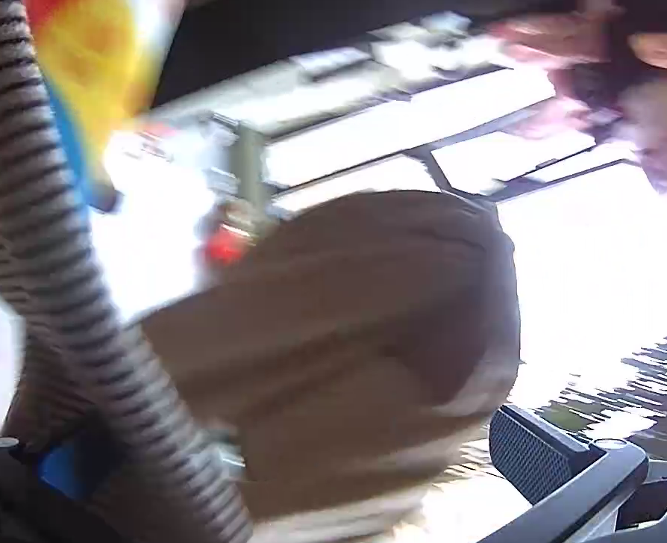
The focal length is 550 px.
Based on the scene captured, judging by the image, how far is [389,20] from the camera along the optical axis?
0.985 m

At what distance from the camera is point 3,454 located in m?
0.080

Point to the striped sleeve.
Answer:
(55, 235)

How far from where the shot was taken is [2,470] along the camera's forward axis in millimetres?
74

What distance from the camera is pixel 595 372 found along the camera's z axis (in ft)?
5.163

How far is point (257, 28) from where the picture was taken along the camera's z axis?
0.966 m

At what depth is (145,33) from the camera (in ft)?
0.972

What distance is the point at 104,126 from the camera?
0.257 metres

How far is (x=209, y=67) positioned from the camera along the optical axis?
1.013m

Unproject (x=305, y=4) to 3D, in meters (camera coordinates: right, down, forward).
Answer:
(-0.047, -0.490, 0.941)

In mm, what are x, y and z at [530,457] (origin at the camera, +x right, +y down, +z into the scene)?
(42, 39, 109)

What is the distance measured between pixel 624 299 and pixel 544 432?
1.868 meters
